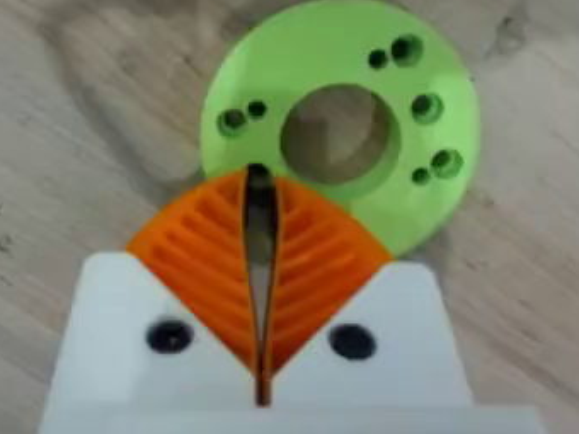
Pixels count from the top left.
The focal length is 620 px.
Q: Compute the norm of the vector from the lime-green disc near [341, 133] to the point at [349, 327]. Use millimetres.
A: 86 millimetres.
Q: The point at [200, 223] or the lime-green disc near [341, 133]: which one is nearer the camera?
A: The point at [200, 223].
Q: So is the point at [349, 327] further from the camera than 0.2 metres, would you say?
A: No.
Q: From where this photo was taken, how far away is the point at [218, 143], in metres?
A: 0.189 metres.
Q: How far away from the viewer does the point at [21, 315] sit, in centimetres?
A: 22.7 centimetres.
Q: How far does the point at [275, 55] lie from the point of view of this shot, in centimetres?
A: 19.3 centimetres.
